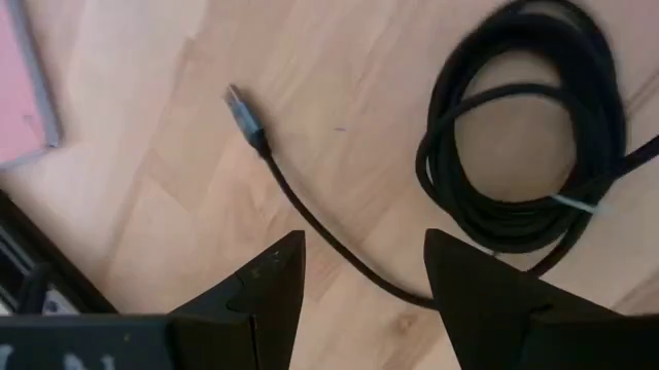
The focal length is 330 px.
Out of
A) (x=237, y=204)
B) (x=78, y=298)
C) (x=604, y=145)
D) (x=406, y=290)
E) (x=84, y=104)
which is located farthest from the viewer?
(x=78, y=298)

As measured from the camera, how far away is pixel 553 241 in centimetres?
13.3

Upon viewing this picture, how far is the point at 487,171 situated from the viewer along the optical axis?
142 millimetres

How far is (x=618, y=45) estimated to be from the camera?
0.390 feet

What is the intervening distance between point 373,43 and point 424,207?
0.255 ft

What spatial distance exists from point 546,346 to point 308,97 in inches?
5.54

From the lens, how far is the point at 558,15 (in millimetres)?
123

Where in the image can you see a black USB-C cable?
(535, 154)

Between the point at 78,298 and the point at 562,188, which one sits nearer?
the point at 562,188

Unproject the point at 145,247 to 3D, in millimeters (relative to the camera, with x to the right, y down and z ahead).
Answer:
(-128, 40, 227)

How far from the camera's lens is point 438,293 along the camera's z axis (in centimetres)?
9.4

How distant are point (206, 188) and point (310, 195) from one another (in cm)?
6.8

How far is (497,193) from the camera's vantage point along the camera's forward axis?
142 millimetres

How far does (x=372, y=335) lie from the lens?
0.176 metres

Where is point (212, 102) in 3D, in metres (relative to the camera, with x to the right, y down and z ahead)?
(-0.067, -0.048, 0.187)

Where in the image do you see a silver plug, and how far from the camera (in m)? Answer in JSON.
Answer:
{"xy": [245, 108], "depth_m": 0.176}

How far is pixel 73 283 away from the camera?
0.250 metres

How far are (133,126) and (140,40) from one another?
5.3 centimetres

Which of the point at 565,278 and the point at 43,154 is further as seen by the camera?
the point at 43,154
